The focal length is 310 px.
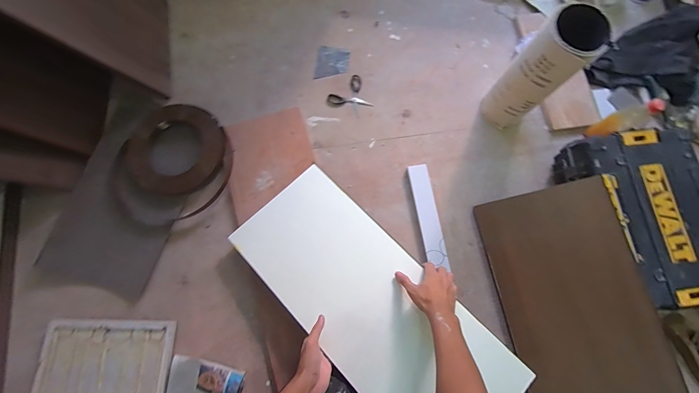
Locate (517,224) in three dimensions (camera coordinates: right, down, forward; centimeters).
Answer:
(42.0, 7.0, 76.1)

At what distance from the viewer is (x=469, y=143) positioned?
86.7cm

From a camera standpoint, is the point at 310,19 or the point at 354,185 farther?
the point at 310,19

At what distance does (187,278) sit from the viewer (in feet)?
2.65

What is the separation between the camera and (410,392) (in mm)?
632

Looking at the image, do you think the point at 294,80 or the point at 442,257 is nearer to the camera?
the point at 442,257

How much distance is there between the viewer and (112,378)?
0.73 metres

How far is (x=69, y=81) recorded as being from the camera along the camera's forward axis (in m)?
0.92

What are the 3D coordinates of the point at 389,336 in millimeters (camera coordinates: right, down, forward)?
(88, 309, 671)

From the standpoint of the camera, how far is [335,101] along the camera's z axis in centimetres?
90.3

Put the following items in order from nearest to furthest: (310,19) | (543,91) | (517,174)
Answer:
(543,91)
(517,174)
(310,19)

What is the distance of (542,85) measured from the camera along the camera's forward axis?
0.70 meters

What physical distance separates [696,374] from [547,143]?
66.4 cm

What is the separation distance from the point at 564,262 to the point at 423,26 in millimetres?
793

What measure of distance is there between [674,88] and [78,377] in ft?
5.90

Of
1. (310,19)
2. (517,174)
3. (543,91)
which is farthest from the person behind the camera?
(310,19)

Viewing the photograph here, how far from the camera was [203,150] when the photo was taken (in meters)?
0.86

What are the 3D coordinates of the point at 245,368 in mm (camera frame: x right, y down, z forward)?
(-253, 422, 746)

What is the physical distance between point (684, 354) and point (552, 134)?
2.068 feet

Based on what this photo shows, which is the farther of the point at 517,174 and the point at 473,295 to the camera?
the point at 517,174

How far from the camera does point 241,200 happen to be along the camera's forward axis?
0.83m

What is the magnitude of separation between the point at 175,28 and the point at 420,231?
96.2cm

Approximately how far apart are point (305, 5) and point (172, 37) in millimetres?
428
